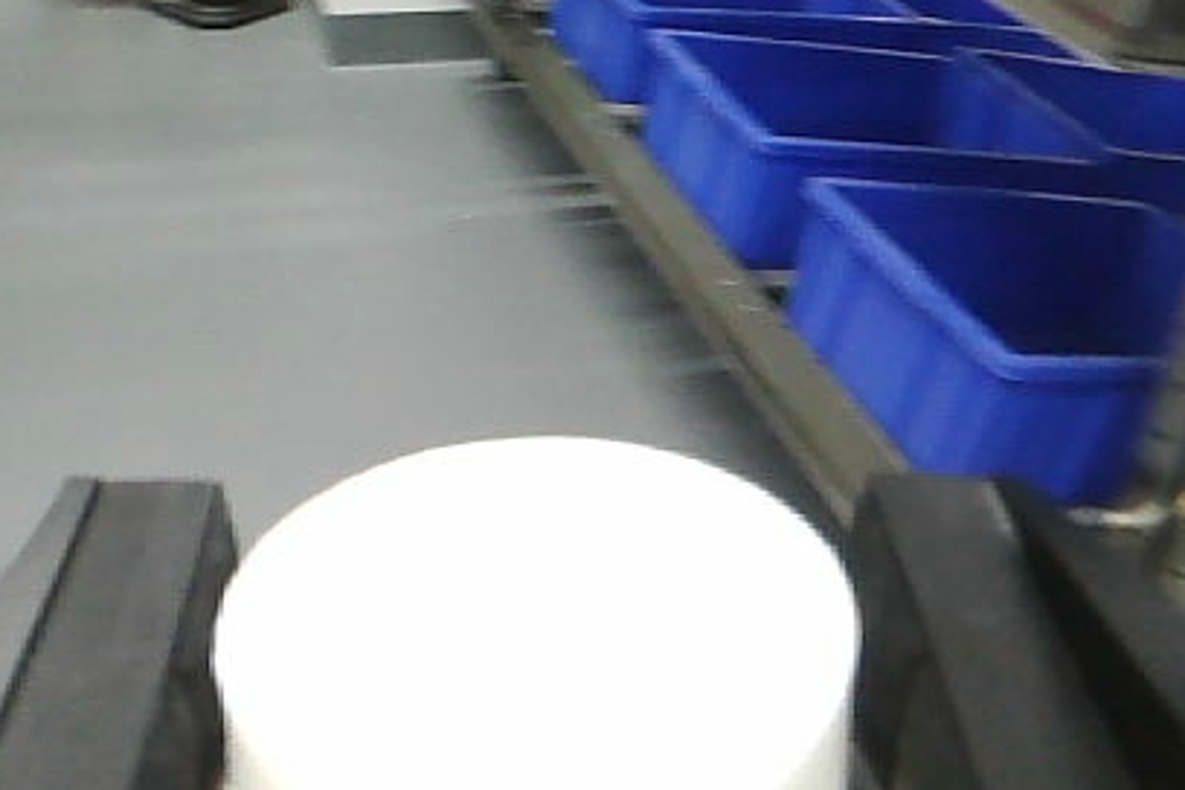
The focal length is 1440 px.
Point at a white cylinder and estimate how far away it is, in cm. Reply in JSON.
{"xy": [535, 672], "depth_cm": 10.5}
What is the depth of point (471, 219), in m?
2.366
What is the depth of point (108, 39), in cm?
294.3
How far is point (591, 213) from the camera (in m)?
2.413
